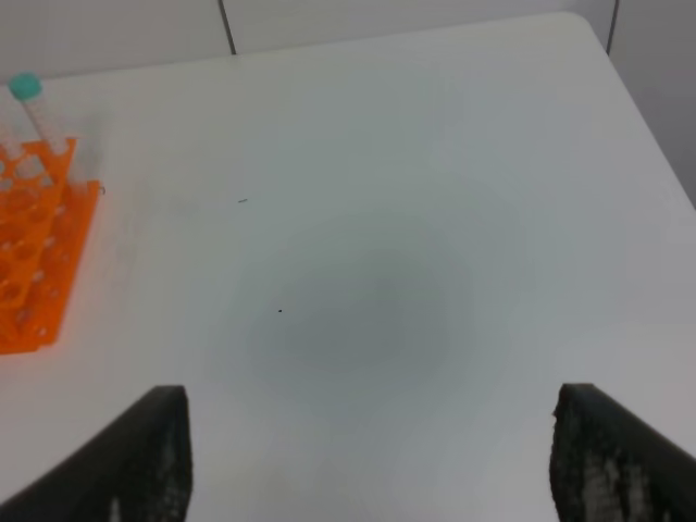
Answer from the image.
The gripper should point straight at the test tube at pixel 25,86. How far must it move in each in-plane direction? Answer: Left by 22.9 cm / up by 1.2 cm
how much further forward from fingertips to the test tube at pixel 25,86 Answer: Approximately 38.2 cm
